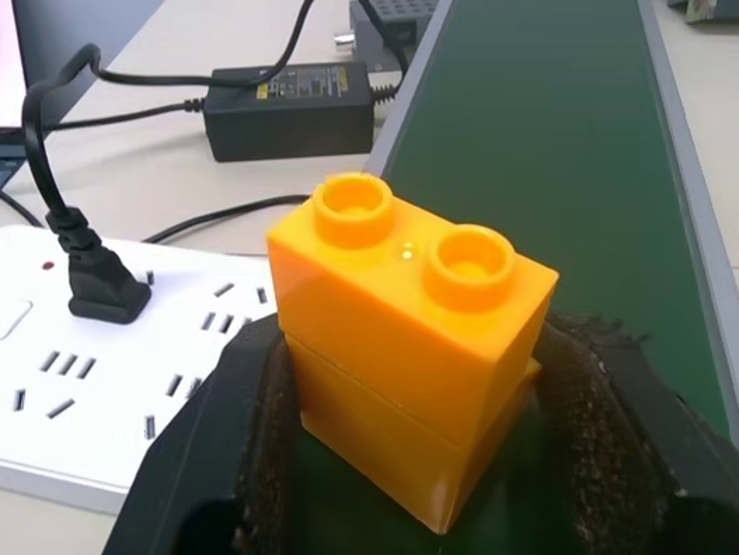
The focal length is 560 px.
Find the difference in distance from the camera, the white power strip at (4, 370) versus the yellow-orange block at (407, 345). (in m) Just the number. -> 0.101
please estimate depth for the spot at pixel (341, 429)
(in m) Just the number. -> 0.095
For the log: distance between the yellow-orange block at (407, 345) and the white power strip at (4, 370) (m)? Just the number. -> 0.158
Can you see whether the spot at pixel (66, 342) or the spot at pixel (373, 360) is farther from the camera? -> spot at pixel (66, 342)
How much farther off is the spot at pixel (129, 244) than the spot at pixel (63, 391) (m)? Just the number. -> 0.048
